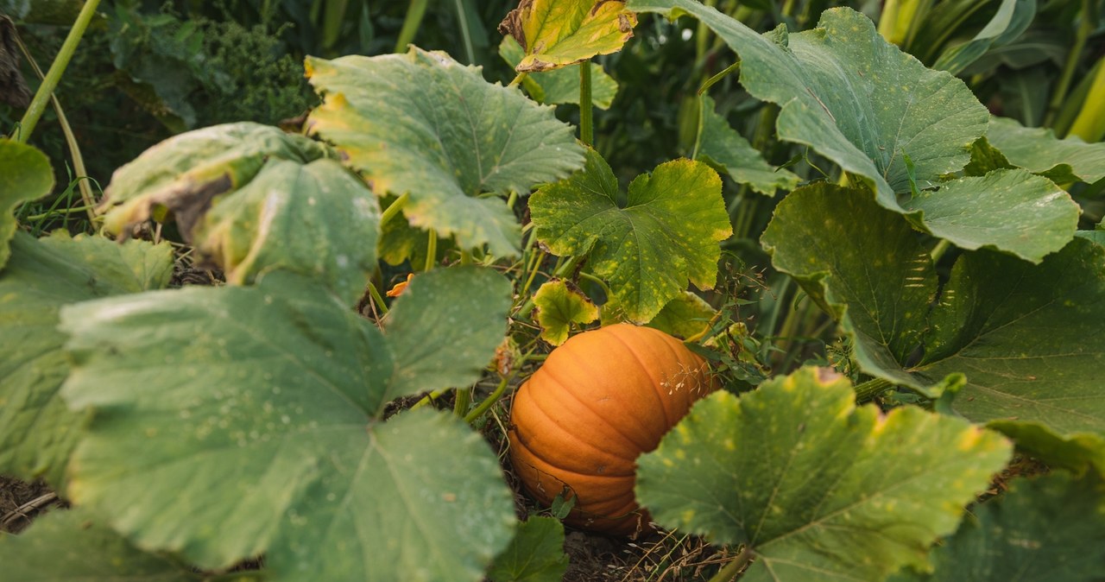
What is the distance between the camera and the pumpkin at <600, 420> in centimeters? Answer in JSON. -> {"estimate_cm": 128.6}
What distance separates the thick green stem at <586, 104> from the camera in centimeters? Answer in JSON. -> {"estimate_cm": 136.9}
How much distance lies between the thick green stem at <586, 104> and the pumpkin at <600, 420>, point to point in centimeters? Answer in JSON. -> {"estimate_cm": 40.4}
